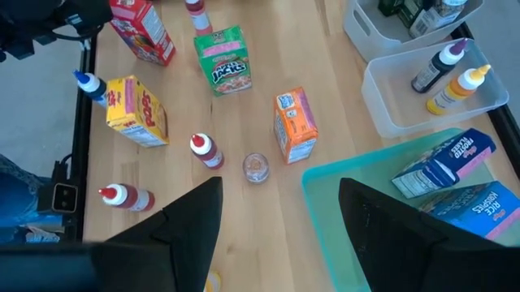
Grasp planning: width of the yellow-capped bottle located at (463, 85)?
34 mm
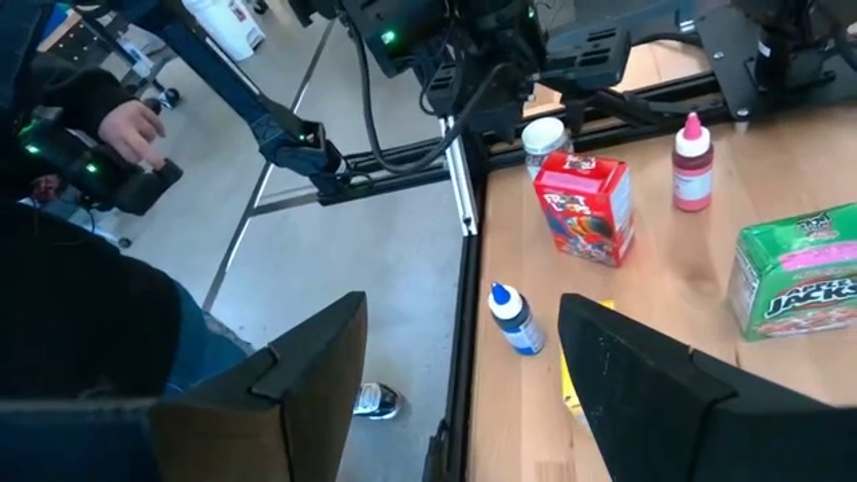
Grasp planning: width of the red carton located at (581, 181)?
81 mm
